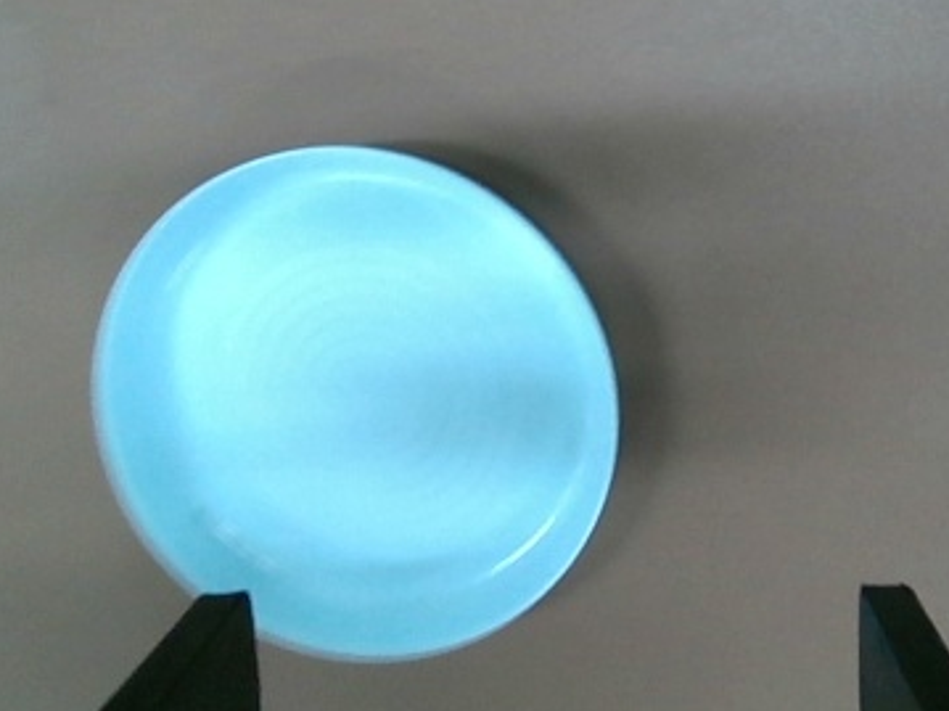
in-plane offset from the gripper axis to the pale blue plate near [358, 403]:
Left: 8 centimetres, then down: 3 centimetres.
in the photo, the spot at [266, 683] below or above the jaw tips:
Below.
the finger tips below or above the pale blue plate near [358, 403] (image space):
Below.
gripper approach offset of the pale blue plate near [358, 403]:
21 centimetres.
